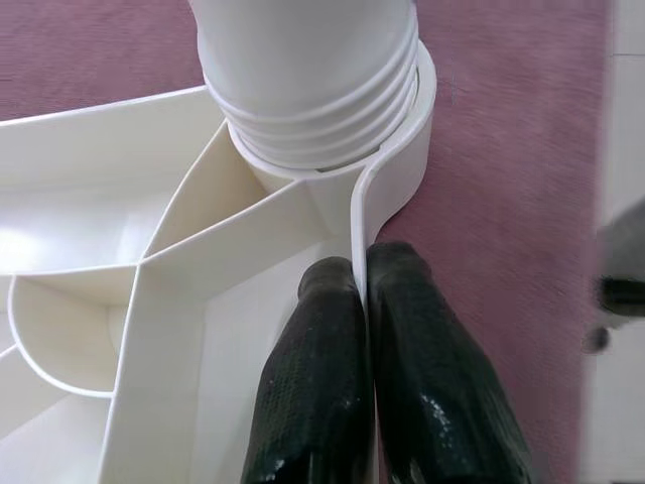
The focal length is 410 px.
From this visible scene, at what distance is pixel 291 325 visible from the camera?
7.0 centimetres

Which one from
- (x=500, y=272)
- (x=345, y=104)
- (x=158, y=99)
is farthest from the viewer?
(x=158, y=99)

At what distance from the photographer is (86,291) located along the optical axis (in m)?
0.152

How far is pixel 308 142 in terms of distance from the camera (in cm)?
10.3

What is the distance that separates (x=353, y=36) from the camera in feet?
0.273

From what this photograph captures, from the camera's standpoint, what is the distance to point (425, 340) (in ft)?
0.199

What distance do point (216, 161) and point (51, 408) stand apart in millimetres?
118

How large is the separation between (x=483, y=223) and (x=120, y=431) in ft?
0.390

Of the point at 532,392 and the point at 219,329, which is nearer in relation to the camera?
the point at 532,392

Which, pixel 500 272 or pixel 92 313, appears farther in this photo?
pixel 92 313

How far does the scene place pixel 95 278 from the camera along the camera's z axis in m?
0.144

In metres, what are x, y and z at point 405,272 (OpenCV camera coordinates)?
(0.015, 0.006, 0.076)

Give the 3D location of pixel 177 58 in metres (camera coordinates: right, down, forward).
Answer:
(-0.069, -0.085, 0.190)

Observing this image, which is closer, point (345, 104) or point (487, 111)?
point (345, 104)

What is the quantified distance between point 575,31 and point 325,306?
14.9 centimetres

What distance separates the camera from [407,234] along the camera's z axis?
5.10 inches

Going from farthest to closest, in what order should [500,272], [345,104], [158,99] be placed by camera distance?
1. [158,99]
2. [500,272]
3. [345,104]

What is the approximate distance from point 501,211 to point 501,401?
8.2 centimetres

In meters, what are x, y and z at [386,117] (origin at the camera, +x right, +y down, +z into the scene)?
(0.015, -0.031, 0.104)

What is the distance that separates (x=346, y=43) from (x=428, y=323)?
0.191 feet

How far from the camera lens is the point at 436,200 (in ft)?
0.432

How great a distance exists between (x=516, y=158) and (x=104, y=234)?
0.561ft

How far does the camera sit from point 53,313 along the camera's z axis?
0.147m
